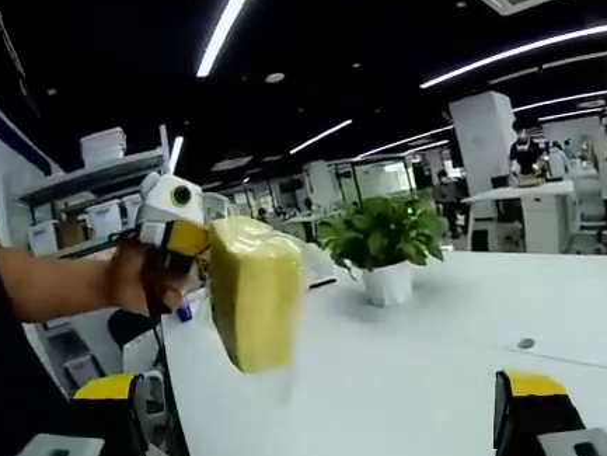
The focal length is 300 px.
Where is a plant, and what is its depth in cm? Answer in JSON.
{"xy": [384, 232], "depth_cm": 76.7}
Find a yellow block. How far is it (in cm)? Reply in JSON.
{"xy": [257, 277], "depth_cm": 14.6}
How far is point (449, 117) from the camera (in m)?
4.949
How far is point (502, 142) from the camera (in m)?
4.097
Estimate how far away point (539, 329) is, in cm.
47.9
